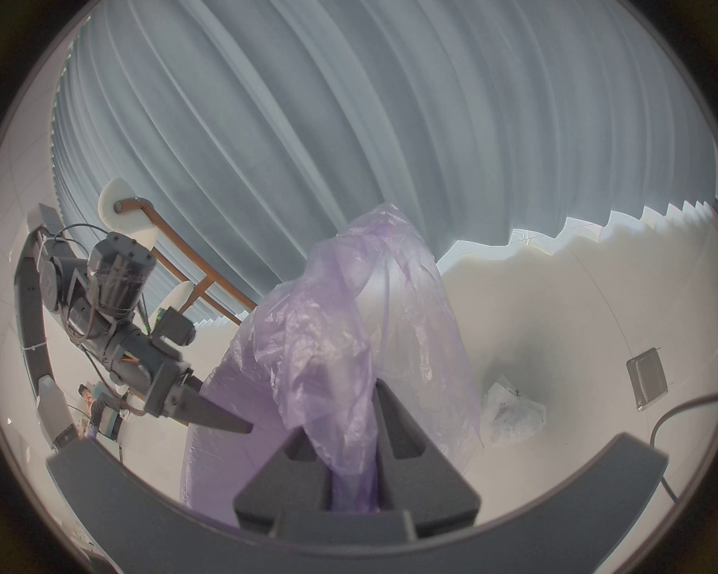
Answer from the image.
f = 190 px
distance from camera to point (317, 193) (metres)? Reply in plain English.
Point (317, 193) lies at roughly 0.566 metres from the camera.
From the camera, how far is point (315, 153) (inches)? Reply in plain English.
Point (315, 153) is at a depth of 16.1 inches.
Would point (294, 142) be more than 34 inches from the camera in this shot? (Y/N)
N
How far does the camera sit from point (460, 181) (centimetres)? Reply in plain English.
Seen from the camera, point (460, 181) lies at a depth of 44.3 centimetres.
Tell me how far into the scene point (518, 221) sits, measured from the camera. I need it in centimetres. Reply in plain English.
The depth of point (518, 221) is 45.3 centimetres.
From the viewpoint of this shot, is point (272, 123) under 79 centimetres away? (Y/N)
Y
